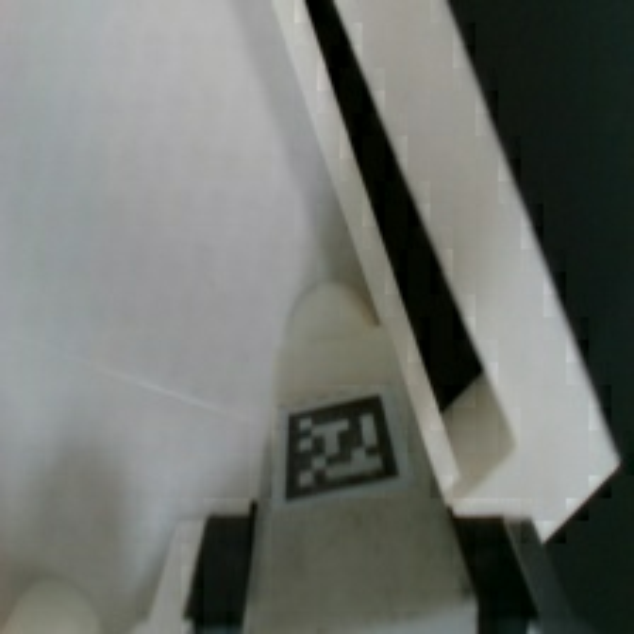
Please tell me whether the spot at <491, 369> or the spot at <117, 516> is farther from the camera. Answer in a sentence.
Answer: From the camera's viewpoint, the farther of the spot at <491, 369> and the spot at <117, 516> is the spot at <117, 516>.
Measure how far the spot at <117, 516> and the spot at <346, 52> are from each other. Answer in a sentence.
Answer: distance from the spot at <117, 516> to the spot at <346, 52> is roughly 12.7 cm
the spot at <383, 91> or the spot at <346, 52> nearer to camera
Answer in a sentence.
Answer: Out of the spot at <383, 91> and the spot at <346, 52>, closest to the camera is the spot at <383, 91>.
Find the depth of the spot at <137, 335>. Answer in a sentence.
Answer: The scene depth at the spot at <137, 335> is 15.4 cm.
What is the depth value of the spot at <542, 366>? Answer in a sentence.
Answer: The distance between the lens and the spot at <542, 366> is 11.6 cm.
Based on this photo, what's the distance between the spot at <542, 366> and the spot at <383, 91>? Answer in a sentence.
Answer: Taking depth into account, the spot at <542, 366> and the spot at <383, 91> are 5.7 cm apart.
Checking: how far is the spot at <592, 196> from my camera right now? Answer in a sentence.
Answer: The range from the camera to the spot at <592, 196> is 13.3 cm.
